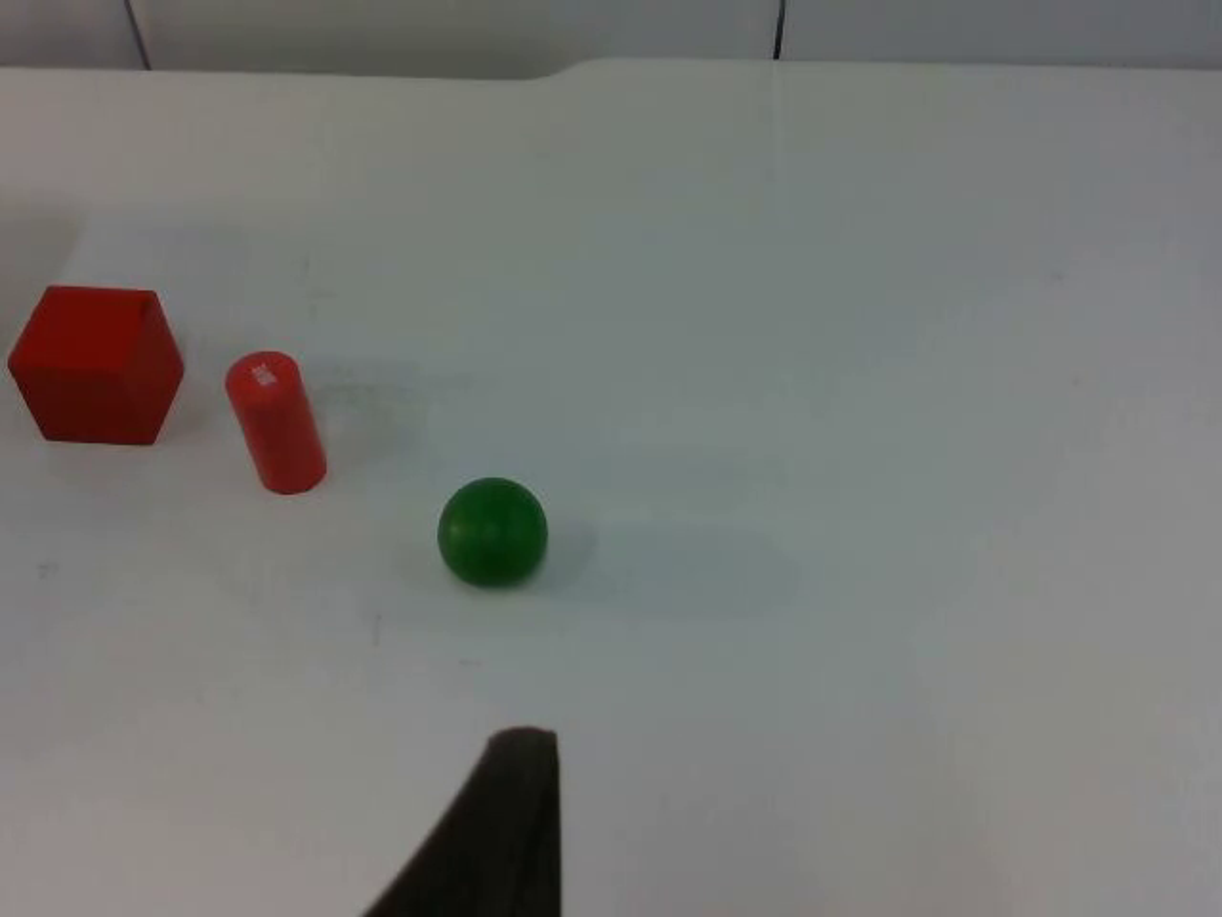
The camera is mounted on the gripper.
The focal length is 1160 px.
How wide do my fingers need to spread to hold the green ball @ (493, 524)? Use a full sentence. Side to side, the width of the green ball @ (493, 524) is about 4.3 cm.
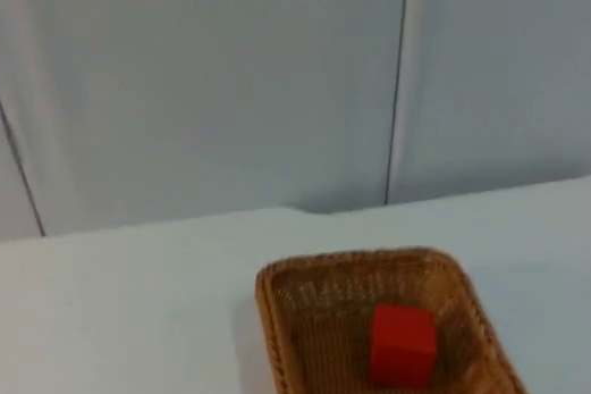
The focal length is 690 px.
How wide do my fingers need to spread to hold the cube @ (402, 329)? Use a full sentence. Side to side, the width of the cube @ (402, 329) is about 5.0 cm.
